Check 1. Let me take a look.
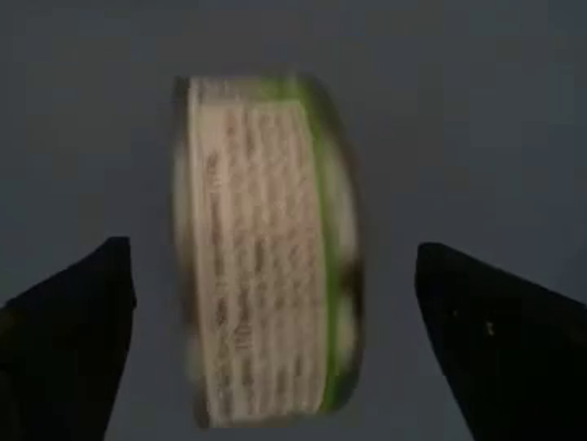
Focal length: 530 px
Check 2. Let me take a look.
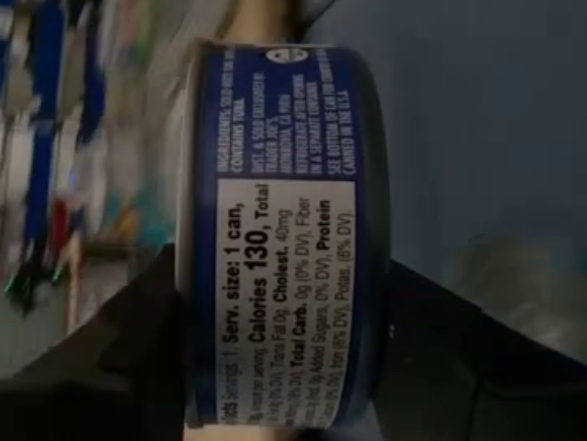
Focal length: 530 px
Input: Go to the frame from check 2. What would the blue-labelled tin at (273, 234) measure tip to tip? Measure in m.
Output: about 0.069 m
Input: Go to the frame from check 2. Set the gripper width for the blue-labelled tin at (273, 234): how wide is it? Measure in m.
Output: about 0.031 m
